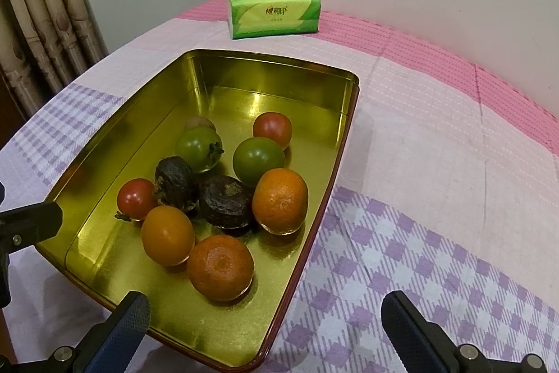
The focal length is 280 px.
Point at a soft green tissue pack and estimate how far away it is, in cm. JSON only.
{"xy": [258, 11], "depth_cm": 31.7}
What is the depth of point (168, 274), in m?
0.17
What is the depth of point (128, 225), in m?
0.19
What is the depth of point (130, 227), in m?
0.19
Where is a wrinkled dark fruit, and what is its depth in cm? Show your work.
Location: (176, 186)
Opposite edges: (175, 156), (177, 208)
Size in pixels = sqrt((177 - 175)^2 + (208 - 156)^2) = 52 px
True size: about 3.4 cm
Distance = focal length * true size / size in pixels = 280 * 3.4 / 52 = 18.3 cm
